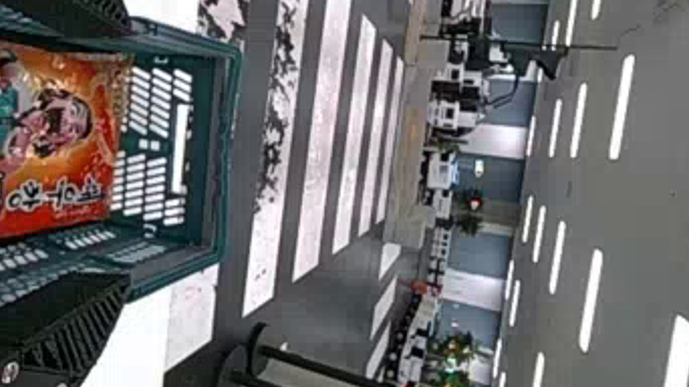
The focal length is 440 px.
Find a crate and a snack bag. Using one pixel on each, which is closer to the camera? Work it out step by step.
Crate: at (158, 242), depth: about 42.3 cm
Snack bag: at (25, 103), depth: about 33.0 cm
Comparison: 33.0 < 42.3
Closer: snack bag
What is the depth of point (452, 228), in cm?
1374.5
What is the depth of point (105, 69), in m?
0.400
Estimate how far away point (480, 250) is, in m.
13.349
